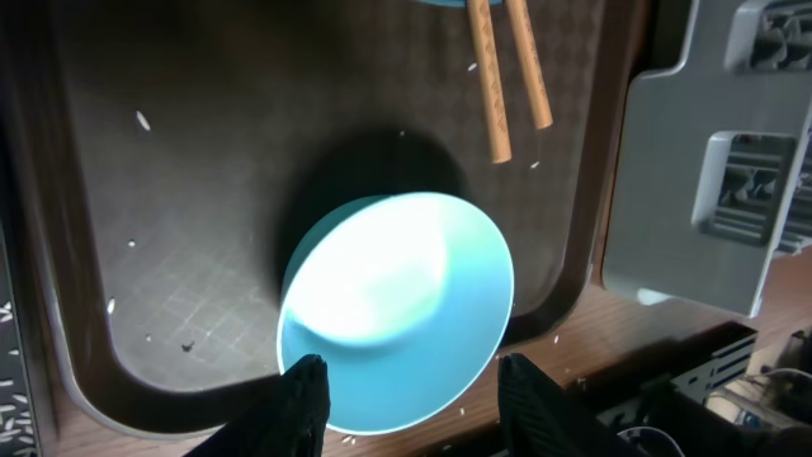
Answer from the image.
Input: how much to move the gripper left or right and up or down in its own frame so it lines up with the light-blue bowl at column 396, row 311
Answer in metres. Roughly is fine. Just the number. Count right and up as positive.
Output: (-0.01, -0.07)
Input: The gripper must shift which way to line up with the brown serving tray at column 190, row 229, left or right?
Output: left
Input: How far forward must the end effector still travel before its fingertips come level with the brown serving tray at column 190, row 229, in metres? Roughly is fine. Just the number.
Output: 0.09
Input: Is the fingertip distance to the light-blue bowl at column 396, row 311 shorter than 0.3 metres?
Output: yes
